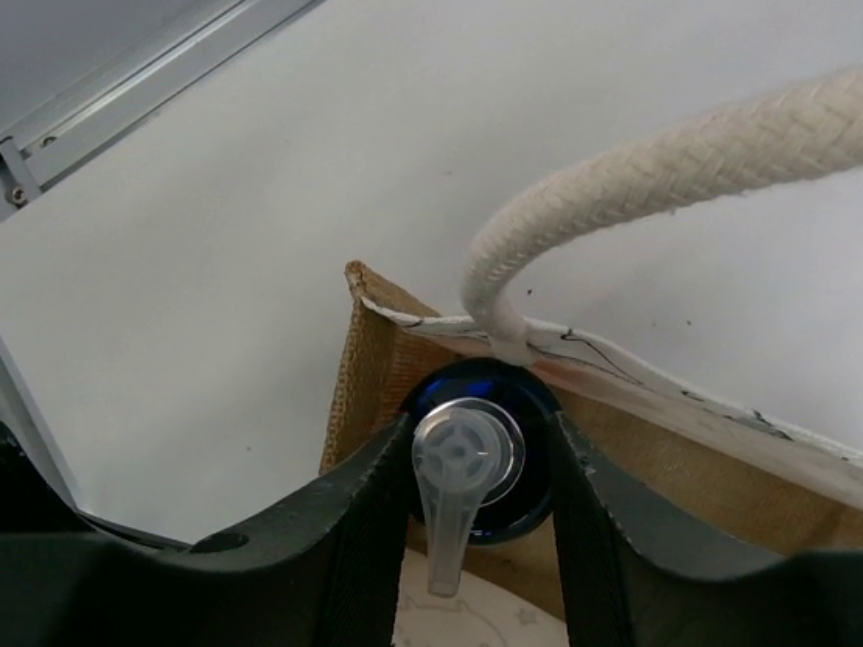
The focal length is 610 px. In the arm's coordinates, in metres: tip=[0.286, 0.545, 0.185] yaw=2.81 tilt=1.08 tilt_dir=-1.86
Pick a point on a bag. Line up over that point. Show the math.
Bag: pixel (666, 467)
Going straight down, the gripper lands at: (479, 422)
Offset right in the picture ≈ 0.078 m
Offset up in the picture ≈ -0.010 m
Picture right, in the arm's axes = (cos(yaw), sin(yaw)) = (cos(2.81), sin(2.81)) = (-0.946, 0.326)
Picture up, in the arm's axes = (-sin(yaw), cos(yaw)) = (-0.326, -0.946)
Move = offset right * picture right + offset up * picture up = 0.078 * (-0.946, 0.326) + (-0.010) * (-0.326, -0.946) = (-0.071, 0.035) m
New position = tip + move = (0.286, 0.545) + (-0.071, 0.035) = (0.215, 0.580) m
Distance to move = sqrt((-0.071)^2 + 0.035^2) = 0.079 m
Lined up before moving (within 0.02 m)? 0.079 >= 0.02, so no
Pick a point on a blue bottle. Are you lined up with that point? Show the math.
Blue bottle: pixel (526, 509)
Going straight down, the gripper lands at: (479, 422)
Offset right in the picture ≈ 0.012 m
Offset up in the picture ≈ -0.021 m
Picture right, in the arm's axes = (cos(yaw), sin(yaw)) = (cos(2.81), sin(2.81)) = (-0.946, 0.326)
Picture up, in the arm's axes = (-sin(yaw), cos(yaw)) = (-0.326, -0.946)
Move = offset right * picture right + offset up * picture up = 0.012 * (-0.946, 0.326) + (-0.021) * (-0.326, -0.946) = (-0.005, 0.024) m
New position = tip + move = (0.286, 0.545) + (-0.005, 0.024) = (0.281, 0.569) m
Distance to move = sqrt((-0.005)^2 + 0.024^2) = 0.025 m
Lined up (within 0.02 m)? 0.025 >= 0.02, so no
